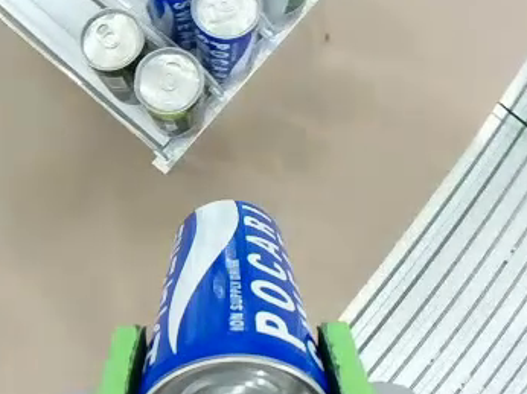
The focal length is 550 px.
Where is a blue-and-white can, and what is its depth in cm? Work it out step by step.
Pixel: (227, 5)
Edges: (195, 28), (256, 28)
Size in pixels = 256 - 195 = 61 px
True size ~ 4.5 cm
Distance = focal length * true size / size in pixels = 550 * 4.5 / 61 = 40.6 cm
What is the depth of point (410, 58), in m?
0.54
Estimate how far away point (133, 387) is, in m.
0.12
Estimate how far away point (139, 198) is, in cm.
52.2
